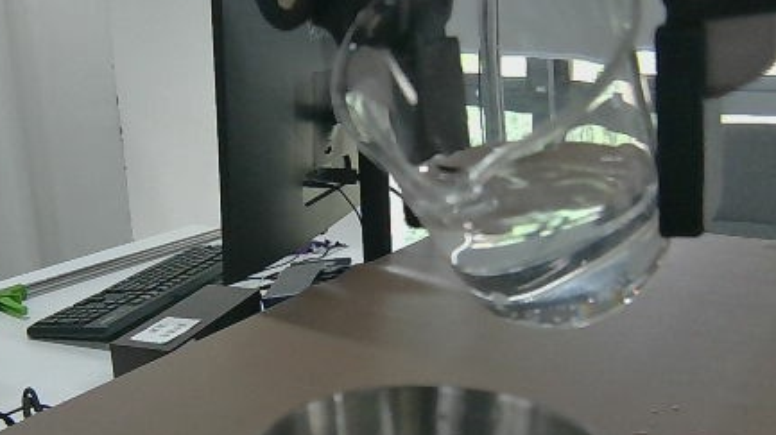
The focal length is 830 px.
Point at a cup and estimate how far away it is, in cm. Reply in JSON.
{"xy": [486, 79], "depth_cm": 14.7}
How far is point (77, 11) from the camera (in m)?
2.29
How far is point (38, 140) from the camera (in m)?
2.50
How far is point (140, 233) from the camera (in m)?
2.45
